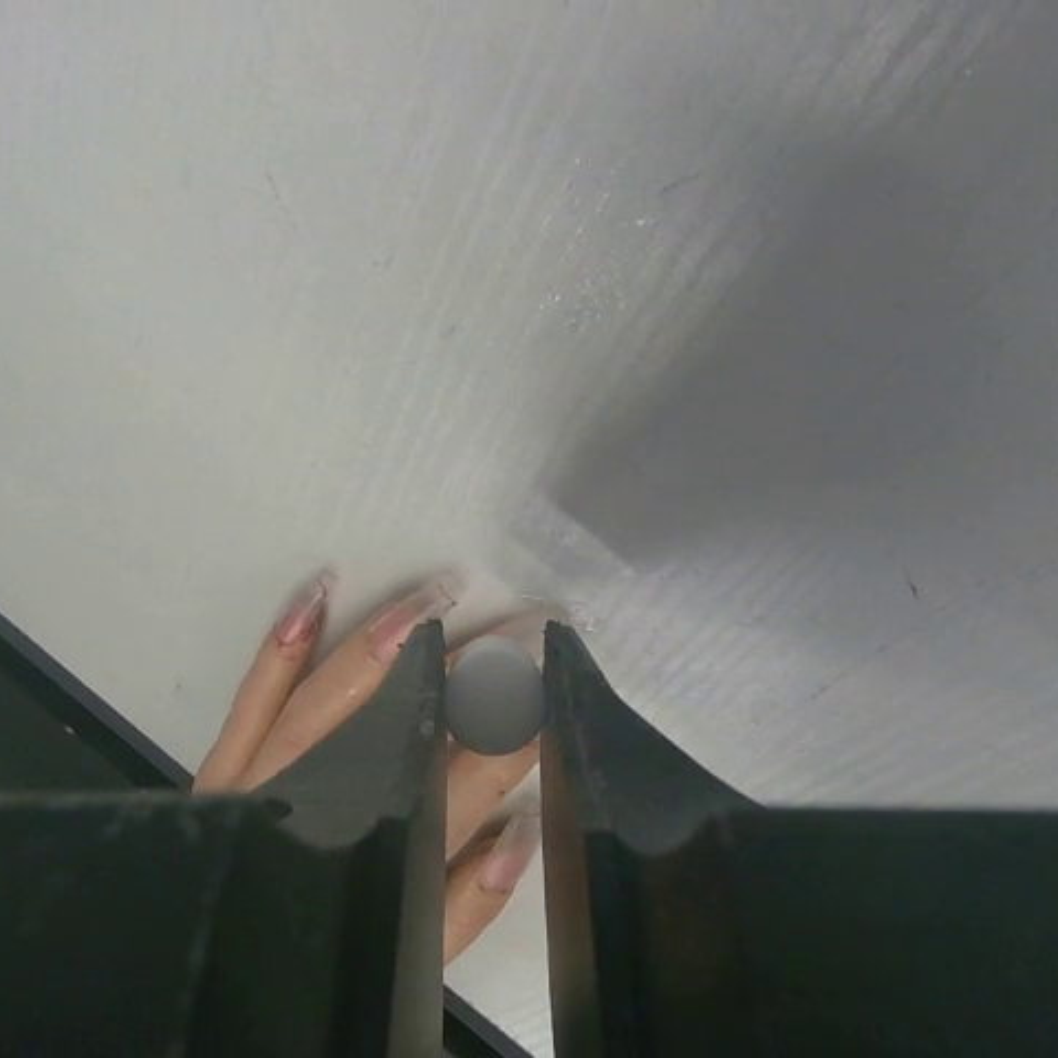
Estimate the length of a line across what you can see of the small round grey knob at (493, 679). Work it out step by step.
Physical size ≈ 1.8 cm
Edge pixels: (493, 638), (493, 754)
Size in pixels = 754 - 638 = 116 px
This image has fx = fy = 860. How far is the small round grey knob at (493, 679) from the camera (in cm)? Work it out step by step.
Depth = focal length · physical size / size in pixels = 860 · 1.8 / 116 = 13.3 cm
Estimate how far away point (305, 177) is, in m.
0.144
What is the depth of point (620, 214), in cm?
12.2
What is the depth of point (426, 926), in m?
0.082
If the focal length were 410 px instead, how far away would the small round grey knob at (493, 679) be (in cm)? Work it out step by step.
Depth = focal length · physical size / size in pixels = 410 · 1.8 / 116 = 6.4 cm
